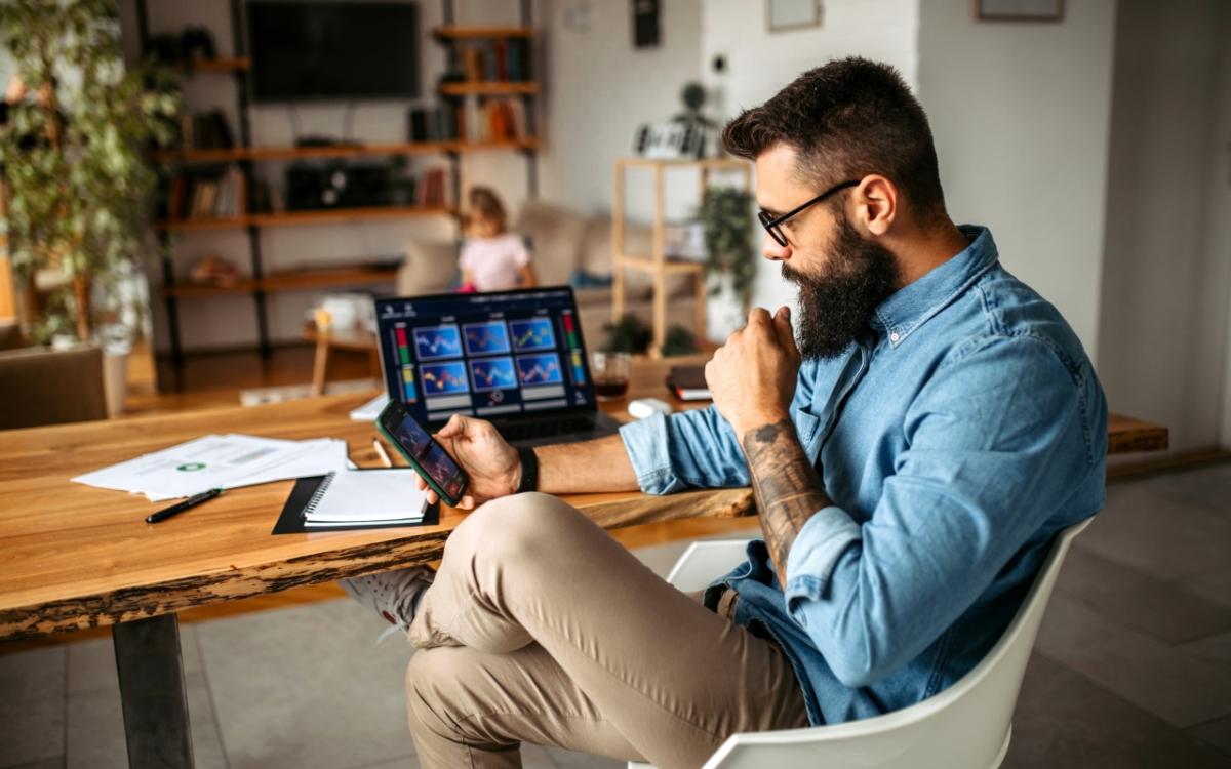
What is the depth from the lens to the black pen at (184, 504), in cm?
147.0
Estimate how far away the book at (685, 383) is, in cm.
204.9
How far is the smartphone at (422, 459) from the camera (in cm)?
145.6
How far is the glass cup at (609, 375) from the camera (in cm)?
205.5
